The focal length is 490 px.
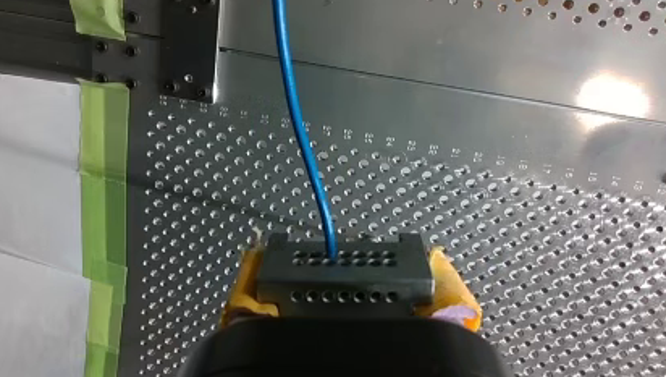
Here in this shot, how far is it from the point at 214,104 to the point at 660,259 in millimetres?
436

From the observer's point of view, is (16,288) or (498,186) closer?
(498,186)

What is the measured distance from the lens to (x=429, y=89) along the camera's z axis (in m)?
0.429

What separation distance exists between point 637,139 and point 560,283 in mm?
147

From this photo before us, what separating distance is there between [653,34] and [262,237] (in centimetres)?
38.4

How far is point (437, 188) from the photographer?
0.455 meters

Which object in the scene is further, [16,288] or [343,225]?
[16,288]

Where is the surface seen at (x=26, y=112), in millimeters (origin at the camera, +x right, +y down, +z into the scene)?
(-307, -76, 494)

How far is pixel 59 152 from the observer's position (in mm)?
500

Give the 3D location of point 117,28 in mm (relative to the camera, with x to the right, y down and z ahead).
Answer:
(-198, -147, 454)

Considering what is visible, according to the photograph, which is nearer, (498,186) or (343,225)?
(498,186)

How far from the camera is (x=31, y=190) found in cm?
51.7

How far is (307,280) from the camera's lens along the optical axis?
0.108 m

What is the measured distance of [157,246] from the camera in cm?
51.4

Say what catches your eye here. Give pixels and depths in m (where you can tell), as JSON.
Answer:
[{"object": "blue cable", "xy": [301, 130]}, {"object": "tabletop", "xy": [518, 154], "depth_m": 0.434}]

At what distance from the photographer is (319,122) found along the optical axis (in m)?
0.452

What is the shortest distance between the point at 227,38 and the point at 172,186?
15.7 cm

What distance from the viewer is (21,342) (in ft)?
1.911
